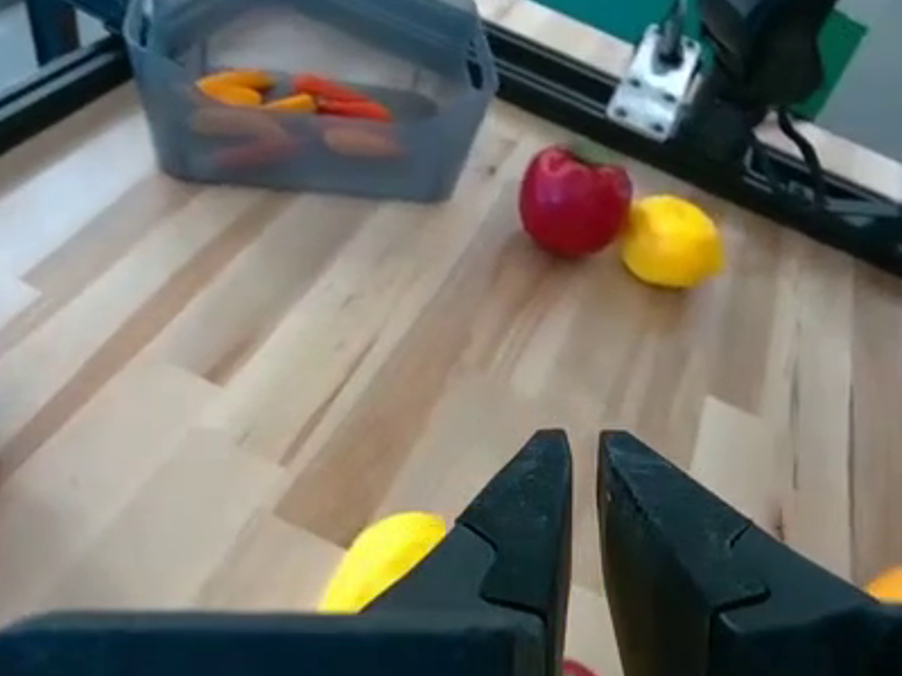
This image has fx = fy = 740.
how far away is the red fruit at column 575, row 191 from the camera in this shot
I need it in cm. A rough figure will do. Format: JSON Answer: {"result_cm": 42}
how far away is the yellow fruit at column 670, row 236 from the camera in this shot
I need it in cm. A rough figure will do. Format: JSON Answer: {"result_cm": 44}
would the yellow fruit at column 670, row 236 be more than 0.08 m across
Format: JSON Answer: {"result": false}
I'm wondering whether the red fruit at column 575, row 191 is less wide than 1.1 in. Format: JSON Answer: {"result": false}
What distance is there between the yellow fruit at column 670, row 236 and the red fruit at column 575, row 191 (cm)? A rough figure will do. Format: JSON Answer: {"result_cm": 7}
